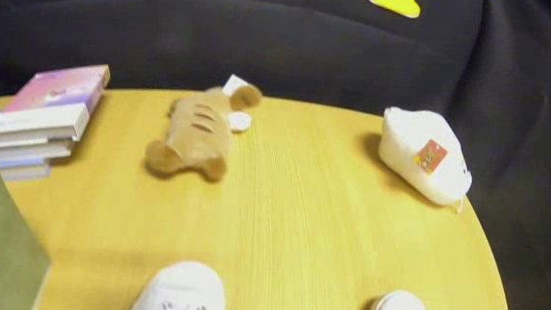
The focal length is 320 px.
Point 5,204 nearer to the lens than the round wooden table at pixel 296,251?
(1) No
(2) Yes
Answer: 2
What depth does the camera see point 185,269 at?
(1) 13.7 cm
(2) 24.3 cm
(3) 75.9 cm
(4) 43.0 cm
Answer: 2
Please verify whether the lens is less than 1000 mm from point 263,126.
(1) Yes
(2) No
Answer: 1
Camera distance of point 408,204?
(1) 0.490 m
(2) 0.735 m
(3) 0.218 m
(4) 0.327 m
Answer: 1
